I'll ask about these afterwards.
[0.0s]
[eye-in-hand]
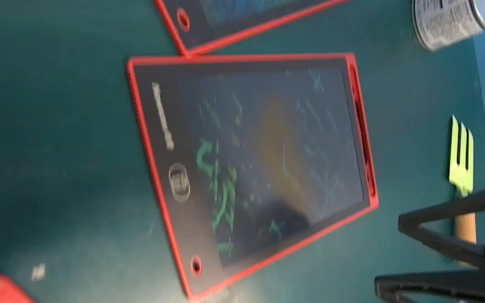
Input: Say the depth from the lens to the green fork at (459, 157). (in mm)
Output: 418 millimeters
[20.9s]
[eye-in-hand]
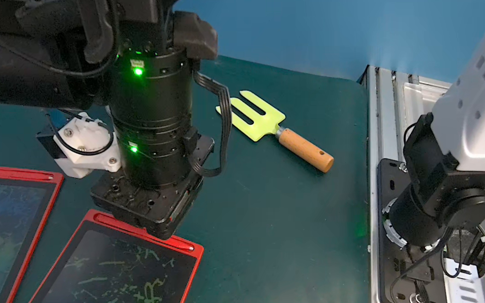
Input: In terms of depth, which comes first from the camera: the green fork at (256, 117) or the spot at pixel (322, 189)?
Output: The spot at pixel (322, 189)
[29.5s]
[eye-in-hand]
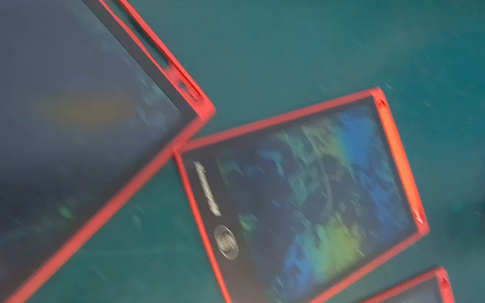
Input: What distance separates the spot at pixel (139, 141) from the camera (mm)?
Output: 211 millimeters
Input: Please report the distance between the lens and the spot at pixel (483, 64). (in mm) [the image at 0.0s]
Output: 498 millimeters
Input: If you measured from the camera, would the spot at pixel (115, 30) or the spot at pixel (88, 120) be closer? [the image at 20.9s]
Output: The spot at pixel (115, 30)
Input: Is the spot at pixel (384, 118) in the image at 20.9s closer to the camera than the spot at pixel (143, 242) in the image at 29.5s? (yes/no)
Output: No
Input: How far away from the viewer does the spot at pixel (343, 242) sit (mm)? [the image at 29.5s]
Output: 256 millimeters
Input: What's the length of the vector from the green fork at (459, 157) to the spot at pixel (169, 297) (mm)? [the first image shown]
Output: 421 millimeters
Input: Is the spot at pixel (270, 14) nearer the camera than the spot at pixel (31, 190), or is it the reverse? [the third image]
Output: The spot at pixel (31, 190)
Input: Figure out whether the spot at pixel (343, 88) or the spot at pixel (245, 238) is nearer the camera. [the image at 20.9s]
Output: The spot at pixel (245, 238)
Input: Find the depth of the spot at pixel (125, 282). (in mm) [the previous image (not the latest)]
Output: 304 millimeters
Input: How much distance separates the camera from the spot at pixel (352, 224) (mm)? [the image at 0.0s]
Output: 286 millimeters
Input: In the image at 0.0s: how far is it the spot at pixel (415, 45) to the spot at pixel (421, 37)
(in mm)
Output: 11 millimeters
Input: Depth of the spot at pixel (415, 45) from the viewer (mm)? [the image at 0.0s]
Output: 385 millimeters
